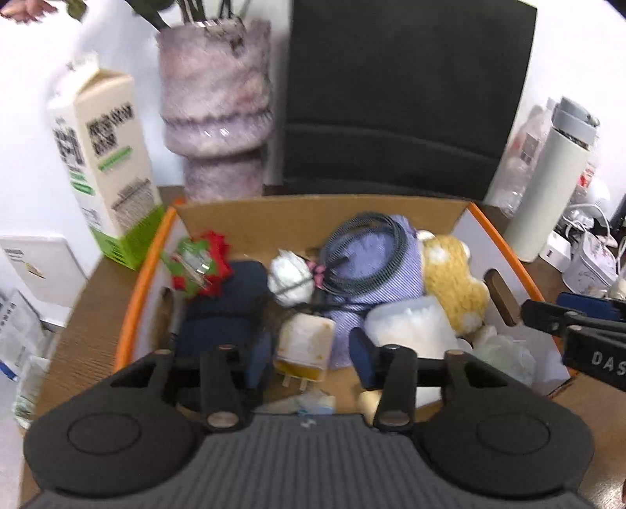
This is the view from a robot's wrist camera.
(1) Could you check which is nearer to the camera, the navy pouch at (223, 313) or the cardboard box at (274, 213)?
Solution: The navy pouch.
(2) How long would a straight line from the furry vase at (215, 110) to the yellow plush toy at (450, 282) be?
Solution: 27.1 cm.
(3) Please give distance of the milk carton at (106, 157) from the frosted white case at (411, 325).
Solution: 29.8 cm.
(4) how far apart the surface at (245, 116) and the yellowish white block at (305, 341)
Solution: 22.4 cm.
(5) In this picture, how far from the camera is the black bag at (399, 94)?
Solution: 24.7 cm.
